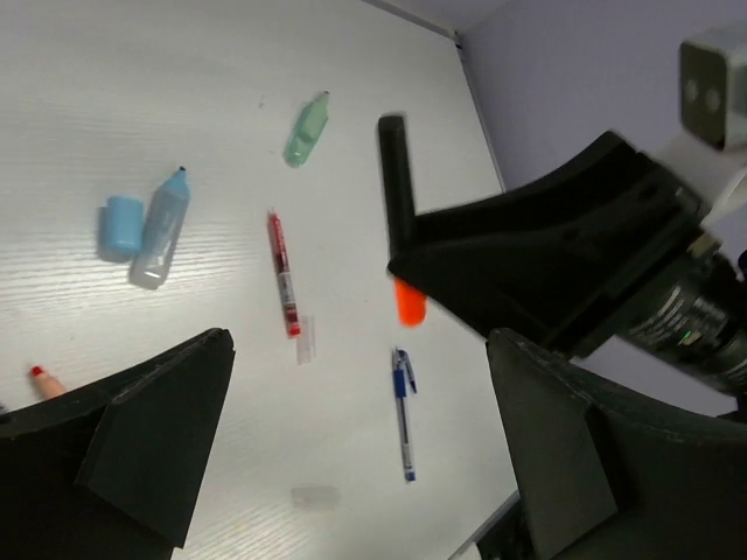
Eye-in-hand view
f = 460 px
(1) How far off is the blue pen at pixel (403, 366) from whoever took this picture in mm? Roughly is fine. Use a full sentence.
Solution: Seen from the camera, the blue pen at pixel (403, 366) lies at a depth of 494 mm.
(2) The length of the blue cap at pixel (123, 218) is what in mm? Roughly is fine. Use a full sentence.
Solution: The estimated length of the blue cap at pixel (123, 218) is 42 mm.
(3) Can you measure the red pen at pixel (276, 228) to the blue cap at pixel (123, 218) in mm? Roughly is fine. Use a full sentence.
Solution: From the red pen at pixel (276, 228) to the blue cap at pixel (123, 218) it is 134 mm.
